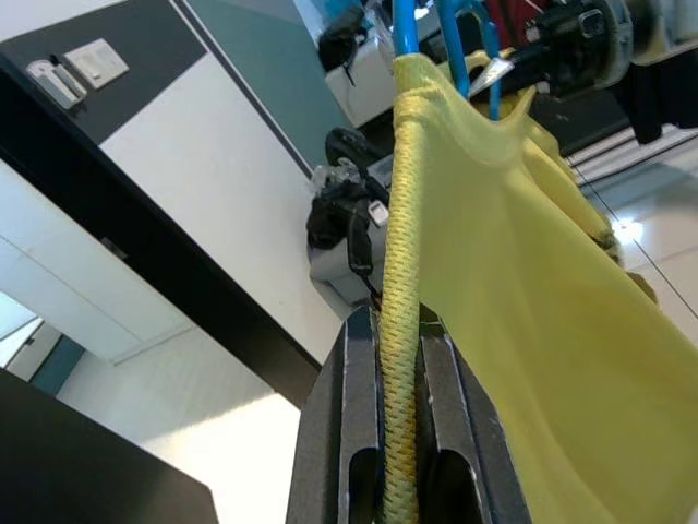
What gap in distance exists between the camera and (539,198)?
174 mm

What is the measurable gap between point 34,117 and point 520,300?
3.128ft

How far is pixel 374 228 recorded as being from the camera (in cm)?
127.0

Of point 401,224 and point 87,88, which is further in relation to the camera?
point 87,88

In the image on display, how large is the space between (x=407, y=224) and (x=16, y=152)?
1.010 metres

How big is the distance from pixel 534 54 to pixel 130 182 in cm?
82.8

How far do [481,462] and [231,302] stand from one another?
101.4 centimetres

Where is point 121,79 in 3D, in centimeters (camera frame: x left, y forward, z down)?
(52.1, 99.1, -40.6)

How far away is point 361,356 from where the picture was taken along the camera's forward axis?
3.01 inches

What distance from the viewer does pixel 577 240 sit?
7.07 inches

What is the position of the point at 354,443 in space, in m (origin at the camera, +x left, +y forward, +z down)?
(0.000, 0.064, 0.027)

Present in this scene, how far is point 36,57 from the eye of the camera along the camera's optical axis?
0.826 meters

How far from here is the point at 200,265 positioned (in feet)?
3.210

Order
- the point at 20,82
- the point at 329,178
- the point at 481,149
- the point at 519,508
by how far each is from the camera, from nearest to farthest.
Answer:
the point at 519,508
the point at 481,149
the point at 20,82
the point at 329,178

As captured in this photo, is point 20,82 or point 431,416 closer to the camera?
point 431,416

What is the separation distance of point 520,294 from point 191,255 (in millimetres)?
902

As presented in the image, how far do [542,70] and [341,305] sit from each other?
1.126 meters

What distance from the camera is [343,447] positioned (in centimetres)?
6.4

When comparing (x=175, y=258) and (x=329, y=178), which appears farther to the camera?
(x=329, y=178)

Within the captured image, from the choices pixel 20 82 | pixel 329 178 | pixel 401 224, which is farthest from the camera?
pixel 329 178

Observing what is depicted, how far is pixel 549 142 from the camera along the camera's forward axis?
332 millimetres

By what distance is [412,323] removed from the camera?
0.080 meters

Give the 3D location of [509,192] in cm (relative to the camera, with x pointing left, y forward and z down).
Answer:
(-5.8, 16.5, -2.5)
